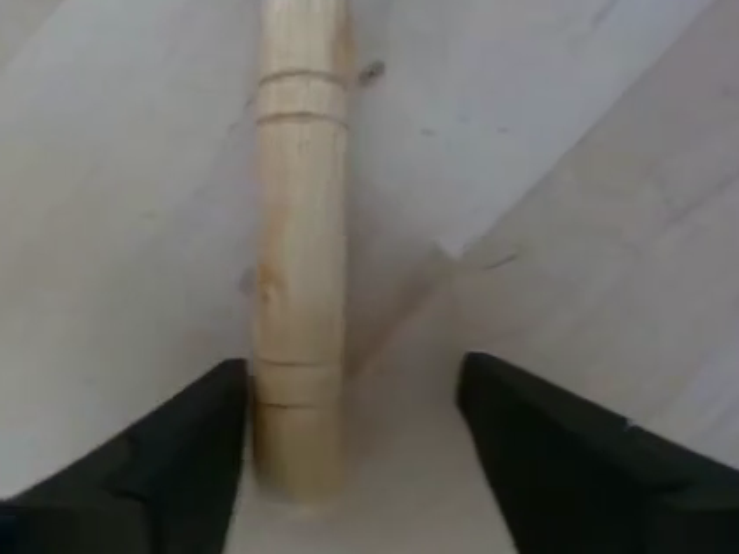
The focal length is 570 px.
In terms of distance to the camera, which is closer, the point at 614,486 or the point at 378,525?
the point at 614,486

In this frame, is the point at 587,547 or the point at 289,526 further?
the point at 289,526

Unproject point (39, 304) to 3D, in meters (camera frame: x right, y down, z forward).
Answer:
(-0.062, 0.005, 0.099)

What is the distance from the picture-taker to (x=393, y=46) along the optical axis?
0.323 ft

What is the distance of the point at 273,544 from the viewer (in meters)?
0.103

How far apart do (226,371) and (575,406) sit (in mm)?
55

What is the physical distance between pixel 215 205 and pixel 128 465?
5.1cm

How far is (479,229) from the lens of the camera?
101 millimetres

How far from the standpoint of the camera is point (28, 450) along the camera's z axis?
0.330ft

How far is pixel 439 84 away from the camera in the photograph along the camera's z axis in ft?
0.325

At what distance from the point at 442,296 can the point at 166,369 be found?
0.169ft

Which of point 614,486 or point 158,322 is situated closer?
point 614,486

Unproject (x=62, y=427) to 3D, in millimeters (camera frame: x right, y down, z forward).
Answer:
(-58, 29, 100)

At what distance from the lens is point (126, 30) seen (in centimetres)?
9.7

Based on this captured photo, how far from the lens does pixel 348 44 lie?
96 mm

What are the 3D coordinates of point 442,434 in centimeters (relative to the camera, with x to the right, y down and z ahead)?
(1.3, 2.8, 10.3)

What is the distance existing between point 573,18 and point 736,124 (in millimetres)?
32

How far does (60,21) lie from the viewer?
0.096 metres

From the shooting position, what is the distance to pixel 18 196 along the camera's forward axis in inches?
3.84
